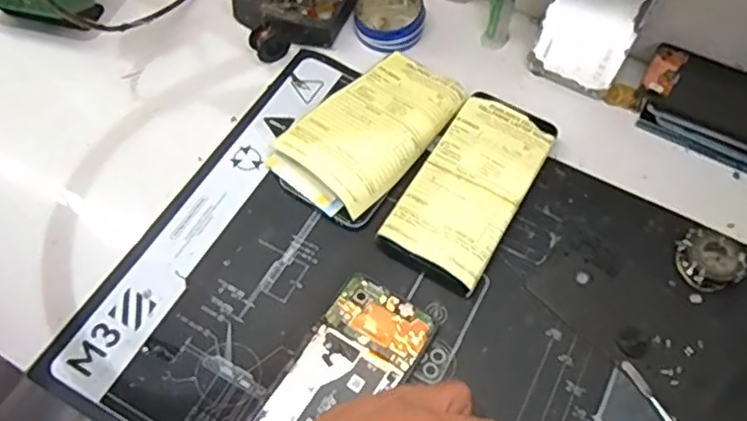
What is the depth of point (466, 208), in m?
0.475
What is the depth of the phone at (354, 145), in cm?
50.7
